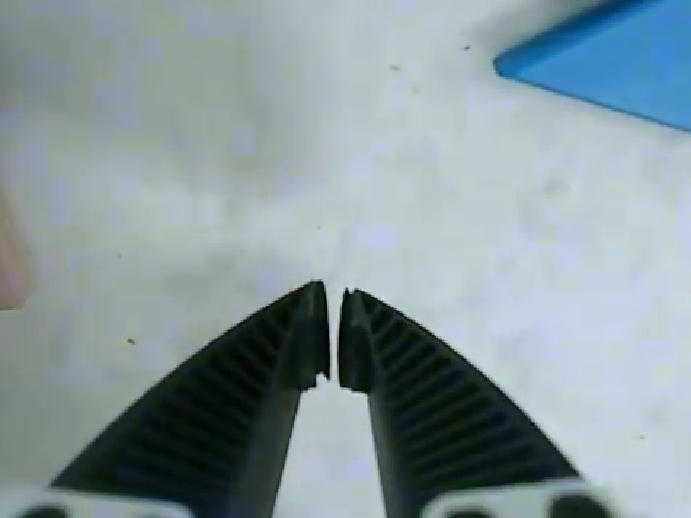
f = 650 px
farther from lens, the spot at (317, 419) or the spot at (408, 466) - The spot at (317, 419)
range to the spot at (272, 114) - 13 cm
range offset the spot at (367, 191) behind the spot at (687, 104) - 2 cm
